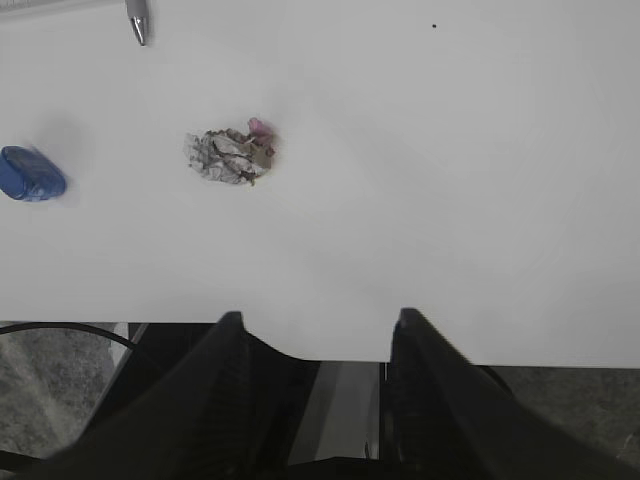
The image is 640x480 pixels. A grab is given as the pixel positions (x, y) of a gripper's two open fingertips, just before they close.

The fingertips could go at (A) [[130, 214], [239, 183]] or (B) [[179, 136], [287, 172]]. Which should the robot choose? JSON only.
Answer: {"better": "B", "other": "slips"}

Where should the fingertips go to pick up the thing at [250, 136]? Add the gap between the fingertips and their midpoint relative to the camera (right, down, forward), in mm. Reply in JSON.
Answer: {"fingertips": [[181, 144], [284, 160]], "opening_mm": 68, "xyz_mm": [-57, -44, 312]}

